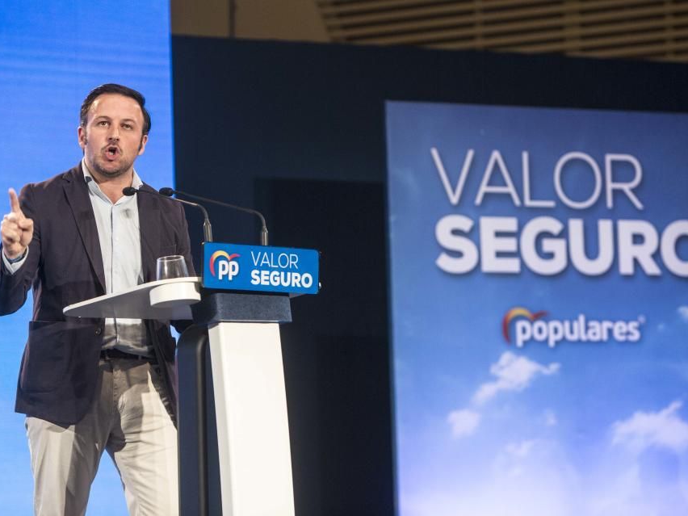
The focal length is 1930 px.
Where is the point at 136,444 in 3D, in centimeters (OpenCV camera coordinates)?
(-60, 54, 558)

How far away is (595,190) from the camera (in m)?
10.8

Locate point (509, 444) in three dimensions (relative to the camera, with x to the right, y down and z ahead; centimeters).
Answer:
(88, 98, 1021)

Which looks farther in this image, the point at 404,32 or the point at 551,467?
the point at 404,32

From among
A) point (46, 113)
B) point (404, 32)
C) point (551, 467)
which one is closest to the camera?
point (46, 113)

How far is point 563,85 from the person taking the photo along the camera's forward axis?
1109cm

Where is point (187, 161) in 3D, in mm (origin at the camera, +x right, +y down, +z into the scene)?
(-809, -498, 10002)

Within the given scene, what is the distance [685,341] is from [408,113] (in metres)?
2.00

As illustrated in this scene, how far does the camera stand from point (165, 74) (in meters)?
8.86

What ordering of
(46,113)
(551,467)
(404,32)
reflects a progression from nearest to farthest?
1. (46,113)
2. (551,467)
3. (404,32)

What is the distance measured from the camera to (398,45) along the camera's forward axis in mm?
11479

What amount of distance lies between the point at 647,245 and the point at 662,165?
0.50m

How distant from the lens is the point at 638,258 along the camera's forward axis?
10.8 metres

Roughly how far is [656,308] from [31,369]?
19.2 feet

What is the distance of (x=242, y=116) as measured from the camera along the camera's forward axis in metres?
10.2

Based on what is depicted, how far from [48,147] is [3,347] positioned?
0.93 metres

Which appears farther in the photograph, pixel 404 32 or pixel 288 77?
pixel 404 32

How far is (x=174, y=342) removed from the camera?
5805mm

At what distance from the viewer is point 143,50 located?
8.84 m

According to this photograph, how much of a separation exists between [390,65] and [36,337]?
536 cm

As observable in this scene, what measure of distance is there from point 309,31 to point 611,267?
302 cm

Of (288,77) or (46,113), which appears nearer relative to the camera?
(46,113)

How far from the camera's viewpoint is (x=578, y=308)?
34.8ft
